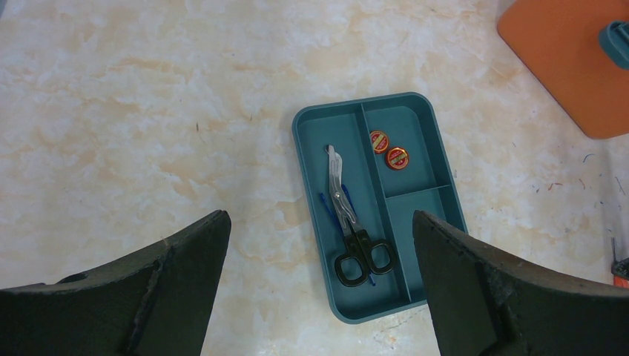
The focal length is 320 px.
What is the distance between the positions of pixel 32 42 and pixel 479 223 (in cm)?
51.2

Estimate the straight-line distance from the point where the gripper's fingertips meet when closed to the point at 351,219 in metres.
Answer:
0.183

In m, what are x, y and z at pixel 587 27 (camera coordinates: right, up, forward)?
(0.277, 0.156, 0.327)

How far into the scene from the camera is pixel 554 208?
38.1 cm

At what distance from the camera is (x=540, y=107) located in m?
0.406

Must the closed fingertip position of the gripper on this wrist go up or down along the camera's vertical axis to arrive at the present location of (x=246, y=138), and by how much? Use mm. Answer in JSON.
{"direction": "up", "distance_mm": 61}

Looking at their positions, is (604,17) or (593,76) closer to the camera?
(604,17)

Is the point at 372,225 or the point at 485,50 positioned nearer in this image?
the point at 372,225

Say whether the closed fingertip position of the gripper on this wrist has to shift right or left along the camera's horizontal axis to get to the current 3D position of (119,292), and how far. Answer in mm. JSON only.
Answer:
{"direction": "left", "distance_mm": 43}

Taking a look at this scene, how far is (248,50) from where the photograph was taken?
1.173ft

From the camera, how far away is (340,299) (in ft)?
1.052

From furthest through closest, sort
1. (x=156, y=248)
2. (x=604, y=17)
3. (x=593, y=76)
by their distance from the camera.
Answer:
1. (x=593, y=76)
2. (x=604, y=17)
3. (x=156, y=248)

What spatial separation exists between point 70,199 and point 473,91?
1.495ft

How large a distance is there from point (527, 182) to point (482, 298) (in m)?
0.362

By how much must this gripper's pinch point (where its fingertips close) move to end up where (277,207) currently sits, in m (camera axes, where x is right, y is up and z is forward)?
(-0.044, -0.011, 0.181)

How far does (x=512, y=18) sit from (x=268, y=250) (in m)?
0.400

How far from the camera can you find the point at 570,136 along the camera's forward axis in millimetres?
404

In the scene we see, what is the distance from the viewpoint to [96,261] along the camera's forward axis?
0.295 meters

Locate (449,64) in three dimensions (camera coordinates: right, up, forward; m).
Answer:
(0.162, 0.142, 0.396)

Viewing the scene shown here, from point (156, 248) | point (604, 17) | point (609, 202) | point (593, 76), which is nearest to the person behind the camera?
point (156, 248)

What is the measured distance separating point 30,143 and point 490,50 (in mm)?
527

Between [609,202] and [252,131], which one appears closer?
[252,131]

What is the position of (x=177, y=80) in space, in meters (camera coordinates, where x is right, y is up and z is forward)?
(-0.151, 0.104, 0.339)

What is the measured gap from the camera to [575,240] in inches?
14.86

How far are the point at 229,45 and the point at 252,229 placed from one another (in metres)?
0.205

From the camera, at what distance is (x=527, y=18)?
37.3 centimetres

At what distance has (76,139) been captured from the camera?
1.023ft
